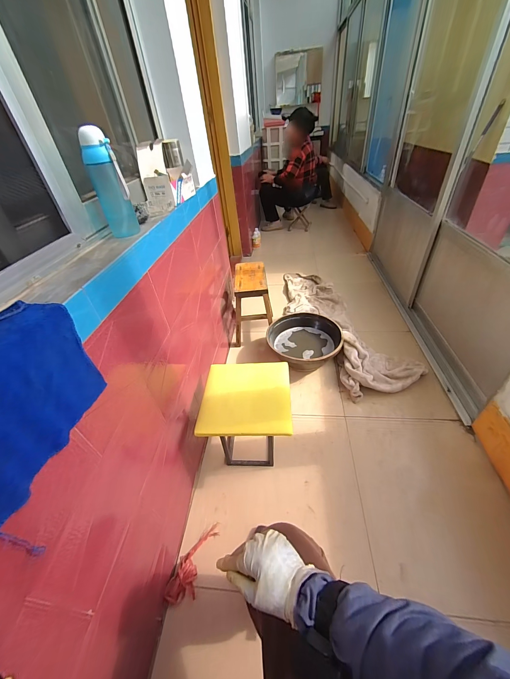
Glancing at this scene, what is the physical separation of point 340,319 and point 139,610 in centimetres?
144.8

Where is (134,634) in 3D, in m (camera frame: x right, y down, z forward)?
(-0.270, 0.664, 0.600)

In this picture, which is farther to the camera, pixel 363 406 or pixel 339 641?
pixel 363 406

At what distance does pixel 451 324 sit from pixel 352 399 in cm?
62.2

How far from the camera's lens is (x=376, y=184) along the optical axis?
222.5 cm

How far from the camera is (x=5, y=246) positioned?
0.48m

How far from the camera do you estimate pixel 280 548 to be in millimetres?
423

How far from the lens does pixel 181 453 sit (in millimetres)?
901

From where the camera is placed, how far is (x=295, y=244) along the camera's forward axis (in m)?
2.70

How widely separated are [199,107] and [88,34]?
1.505 ft

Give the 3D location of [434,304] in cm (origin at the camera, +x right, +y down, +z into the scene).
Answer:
(94.8, -18.3, 141.4)

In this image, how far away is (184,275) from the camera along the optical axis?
0.92 metres

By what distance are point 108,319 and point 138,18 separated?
979 millimetres

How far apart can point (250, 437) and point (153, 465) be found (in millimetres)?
451

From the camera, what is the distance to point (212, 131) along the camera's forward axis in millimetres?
1895

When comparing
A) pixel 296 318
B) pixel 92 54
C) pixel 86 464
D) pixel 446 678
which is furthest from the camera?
pixel 296 318

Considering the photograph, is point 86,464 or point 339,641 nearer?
point 339,641

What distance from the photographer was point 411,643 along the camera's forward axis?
270 millimetres

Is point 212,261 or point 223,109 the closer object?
point 212,261

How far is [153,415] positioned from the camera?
718mm

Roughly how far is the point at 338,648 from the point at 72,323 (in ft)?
1.90

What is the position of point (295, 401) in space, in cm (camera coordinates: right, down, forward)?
(18.6, 28.5, 122.9)

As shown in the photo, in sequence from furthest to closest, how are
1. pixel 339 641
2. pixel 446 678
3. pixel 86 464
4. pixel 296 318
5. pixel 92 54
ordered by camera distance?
pixel 296 318, pixel 92 54, pixel 86 464, pixel 339 641, pixel 446 678
